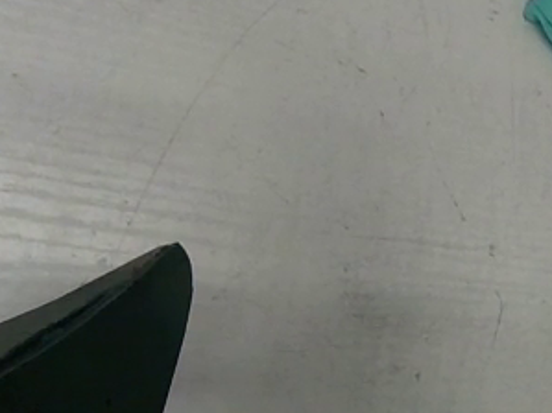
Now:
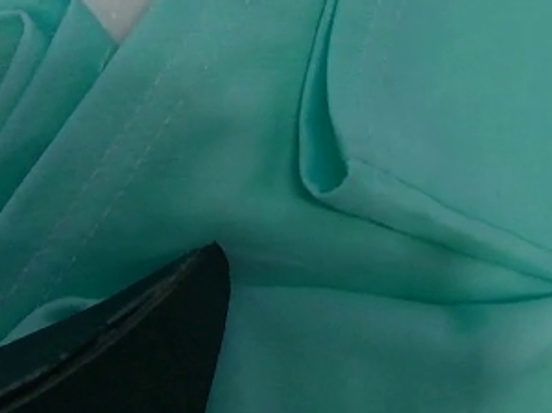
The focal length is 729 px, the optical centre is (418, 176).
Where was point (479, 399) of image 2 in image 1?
out of view
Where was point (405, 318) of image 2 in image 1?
out of view
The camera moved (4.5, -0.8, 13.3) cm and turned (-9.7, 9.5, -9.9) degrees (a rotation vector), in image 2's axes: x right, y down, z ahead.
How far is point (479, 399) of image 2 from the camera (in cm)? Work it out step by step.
In image 1: out of view, so can't triangulate
Depth ≈ 19.0 cm
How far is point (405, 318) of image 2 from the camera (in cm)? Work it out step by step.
In image 1: out of view, so can't triangulate
Depth ≈ 17.8 cm
